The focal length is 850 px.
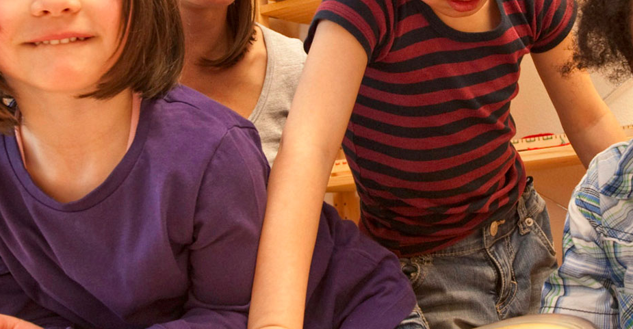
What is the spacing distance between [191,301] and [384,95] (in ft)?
1.22

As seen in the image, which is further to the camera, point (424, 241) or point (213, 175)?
point (424, 241)

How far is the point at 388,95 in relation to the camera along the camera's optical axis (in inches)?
42.3

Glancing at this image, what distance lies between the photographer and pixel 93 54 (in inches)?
31.4

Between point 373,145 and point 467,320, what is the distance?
10.1 inches

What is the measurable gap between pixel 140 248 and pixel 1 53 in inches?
8.4

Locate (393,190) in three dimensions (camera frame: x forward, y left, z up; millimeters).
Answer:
(1122, -103, -34)

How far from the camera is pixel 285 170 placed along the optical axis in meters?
0.88

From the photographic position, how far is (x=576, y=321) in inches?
26.5

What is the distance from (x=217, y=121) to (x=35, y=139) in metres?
0.18

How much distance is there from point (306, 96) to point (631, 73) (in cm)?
35

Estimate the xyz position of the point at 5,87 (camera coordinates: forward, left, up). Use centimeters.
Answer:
(86, 29, 7)

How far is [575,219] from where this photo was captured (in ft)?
3.01

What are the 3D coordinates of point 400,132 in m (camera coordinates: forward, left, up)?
(1.08, -0.11, 0.04)

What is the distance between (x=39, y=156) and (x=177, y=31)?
18 centimetres

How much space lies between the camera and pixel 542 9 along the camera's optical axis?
1.12 meters

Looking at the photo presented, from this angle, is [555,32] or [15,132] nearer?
[15,132]

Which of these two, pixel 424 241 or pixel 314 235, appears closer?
pixel 314 235

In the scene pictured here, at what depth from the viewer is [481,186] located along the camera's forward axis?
1.11 metres

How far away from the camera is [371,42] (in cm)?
98

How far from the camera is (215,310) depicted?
2.76 feet
